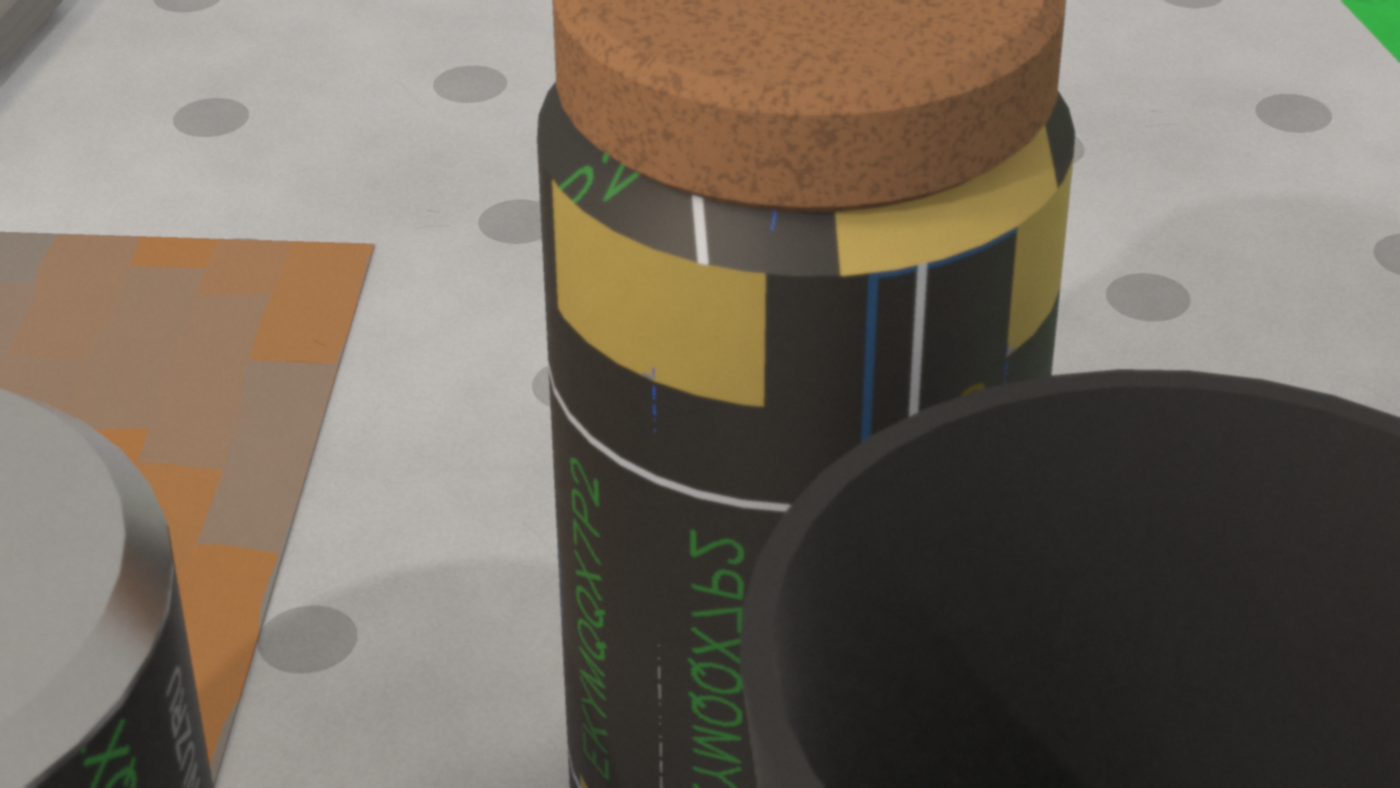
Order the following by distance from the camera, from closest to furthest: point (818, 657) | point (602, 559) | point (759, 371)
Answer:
point (818, 657)
point (759, 371)
point (602, 559)

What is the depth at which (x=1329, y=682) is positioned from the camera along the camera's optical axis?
267 mm

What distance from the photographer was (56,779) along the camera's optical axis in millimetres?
225

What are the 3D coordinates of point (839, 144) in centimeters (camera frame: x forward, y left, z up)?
(25.5, -1.4, 2.5)

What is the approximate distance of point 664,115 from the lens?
0.258 metres

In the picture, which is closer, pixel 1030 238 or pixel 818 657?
pixel 818 657

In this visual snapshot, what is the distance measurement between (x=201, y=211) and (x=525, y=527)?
0.118 meters

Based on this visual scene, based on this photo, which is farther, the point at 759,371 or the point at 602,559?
the point at 602,559

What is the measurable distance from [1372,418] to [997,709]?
53 mm

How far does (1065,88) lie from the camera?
0.526 meters

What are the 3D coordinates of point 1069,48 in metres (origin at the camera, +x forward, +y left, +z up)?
(0.540, -0.080, 0.074)

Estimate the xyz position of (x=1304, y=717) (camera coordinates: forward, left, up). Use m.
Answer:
(0.271, -0.065, -0.035)

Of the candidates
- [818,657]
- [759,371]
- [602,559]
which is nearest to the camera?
[818,657]

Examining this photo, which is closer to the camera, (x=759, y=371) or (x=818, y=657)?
(x=818, y=657)

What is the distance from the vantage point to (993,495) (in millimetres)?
259

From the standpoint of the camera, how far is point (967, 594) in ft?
0.867

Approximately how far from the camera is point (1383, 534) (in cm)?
25.5

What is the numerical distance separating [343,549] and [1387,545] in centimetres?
20.1

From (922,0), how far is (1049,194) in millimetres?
26

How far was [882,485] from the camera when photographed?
24.9 centimetres

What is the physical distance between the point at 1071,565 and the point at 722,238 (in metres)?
0.051

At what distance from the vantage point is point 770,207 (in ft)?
0.858
